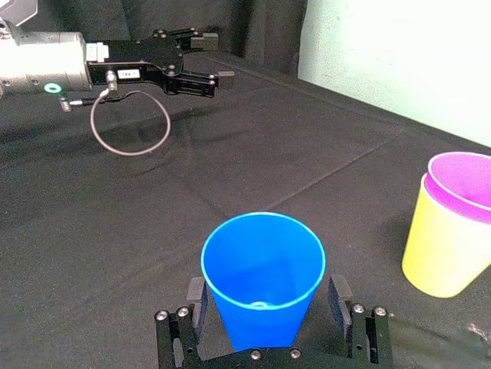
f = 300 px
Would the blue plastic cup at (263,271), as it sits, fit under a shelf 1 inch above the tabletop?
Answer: No
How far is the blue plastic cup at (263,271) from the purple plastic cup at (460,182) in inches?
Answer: Roughly 6.1 inches
